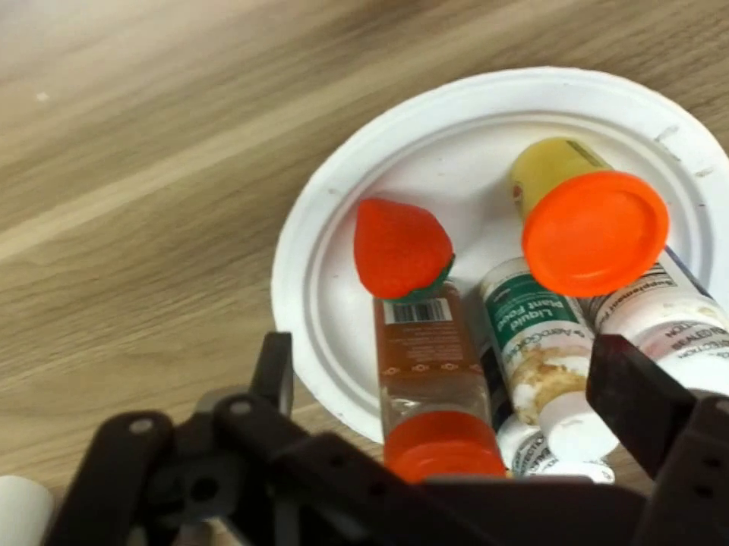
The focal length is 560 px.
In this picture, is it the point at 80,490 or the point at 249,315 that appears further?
the point at 249,315

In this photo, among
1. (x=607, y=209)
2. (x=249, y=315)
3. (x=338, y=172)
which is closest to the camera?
(x=607, y=209)

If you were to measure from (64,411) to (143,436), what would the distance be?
0.908 feet

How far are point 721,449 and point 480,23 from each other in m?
0.178

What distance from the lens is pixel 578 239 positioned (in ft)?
0.688

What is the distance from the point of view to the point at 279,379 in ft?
0.418

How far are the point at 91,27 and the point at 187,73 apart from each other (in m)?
0.040

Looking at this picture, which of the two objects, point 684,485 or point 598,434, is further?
point 598,434

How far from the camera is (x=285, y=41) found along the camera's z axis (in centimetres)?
22.1

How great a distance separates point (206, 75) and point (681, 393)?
0.659 feet

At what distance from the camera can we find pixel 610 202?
202 millimetres

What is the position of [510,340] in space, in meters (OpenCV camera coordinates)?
(0.062, 0.029, 0.239)

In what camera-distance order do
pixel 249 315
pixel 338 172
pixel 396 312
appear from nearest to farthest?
1. pixel 338 172
2. pixel 396 312
3. pixel 249 315

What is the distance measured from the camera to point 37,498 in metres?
0.364

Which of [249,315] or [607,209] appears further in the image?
[249,315]

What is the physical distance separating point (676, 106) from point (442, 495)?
195mm

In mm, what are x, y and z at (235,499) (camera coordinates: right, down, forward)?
(-27, 47, 114)

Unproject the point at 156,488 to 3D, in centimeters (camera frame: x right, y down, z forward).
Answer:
(-3.7, 3.8, 9.7)

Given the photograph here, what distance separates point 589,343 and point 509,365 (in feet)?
0.104

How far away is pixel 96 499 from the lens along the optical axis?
0.086 meters

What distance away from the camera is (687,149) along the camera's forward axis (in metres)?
0.228

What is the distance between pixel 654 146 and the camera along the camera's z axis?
0.230m

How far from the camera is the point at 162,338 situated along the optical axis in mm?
303
